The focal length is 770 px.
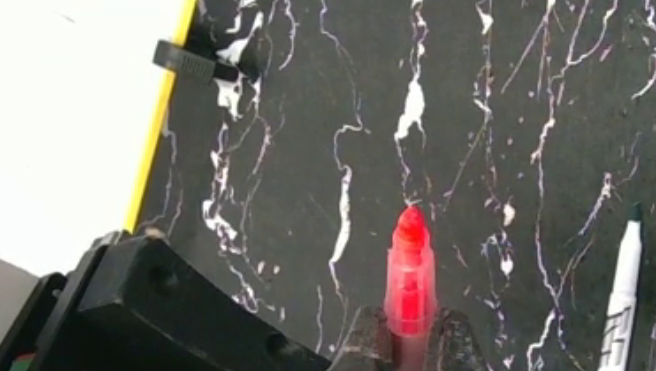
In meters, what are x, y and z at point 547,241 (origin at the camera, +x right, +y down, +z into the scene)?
(0.091, 0.023, 0.307)

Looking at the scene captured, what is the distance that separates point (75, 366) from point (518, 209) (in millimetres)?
203

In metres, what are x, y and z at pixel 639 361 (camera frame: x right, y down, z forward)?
(0.121, 0.069, 0.281)

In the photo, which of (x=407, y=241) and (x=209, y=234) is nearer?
(x=407, y=241)

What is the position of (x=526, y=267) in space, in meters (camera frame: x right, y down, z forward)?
(0.084, 0.035, 0.314)

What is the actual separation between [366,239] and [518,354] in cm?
9.5

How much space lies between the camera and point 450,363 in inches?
4.26

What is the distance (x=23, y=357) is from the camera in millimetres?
163

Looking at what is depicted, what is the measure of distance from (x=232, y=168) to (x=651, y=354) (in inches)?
9.72

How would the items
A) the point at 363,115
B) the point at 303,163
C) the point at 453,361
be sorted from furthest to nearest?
1. the point at 303,163
2. the point at 363,115
3. the point at 453,361

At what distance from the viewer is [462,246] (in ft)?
1.10

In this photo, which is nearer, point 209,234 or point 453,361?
point 453,361

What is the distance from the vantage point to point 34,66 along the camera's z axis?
1.371 feet

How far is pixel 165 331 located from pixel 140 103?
0.920 ft

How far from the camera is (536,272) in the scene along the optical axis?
31.1 centimetres

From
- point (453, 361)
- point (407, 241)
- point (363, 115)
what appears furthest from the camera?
point (363, 115)

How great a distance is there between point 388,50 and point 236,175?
0.393ft

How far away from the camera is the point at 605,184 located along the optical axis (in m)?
0.29

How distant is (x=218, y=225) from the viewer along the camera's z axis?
445 mm

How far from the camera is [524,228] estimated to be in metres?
0.32

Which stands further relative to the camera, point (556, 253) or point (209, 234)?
point (209, 234)

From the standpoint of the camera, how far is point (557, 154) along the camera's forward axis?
0.30 meters

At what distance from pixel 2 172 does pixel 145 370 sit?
0.973ft
